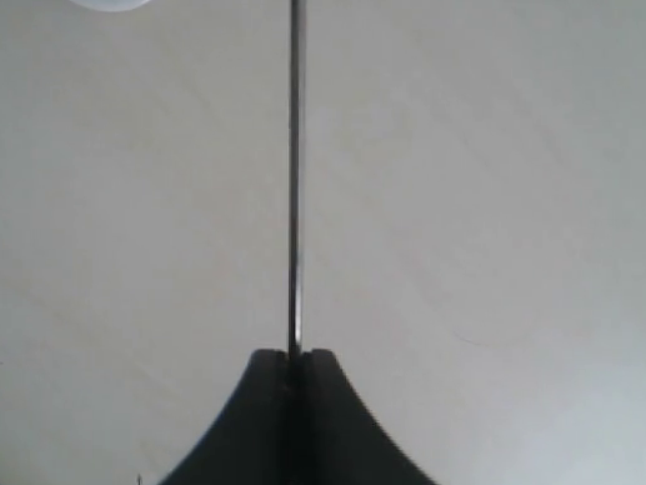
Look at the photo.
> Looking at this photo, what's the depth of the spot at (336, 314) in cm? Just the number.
29.3
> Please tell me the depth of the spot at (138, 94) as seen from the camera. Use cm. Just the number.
25.9
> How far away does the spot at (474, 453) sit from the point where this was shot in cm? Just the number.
31.9
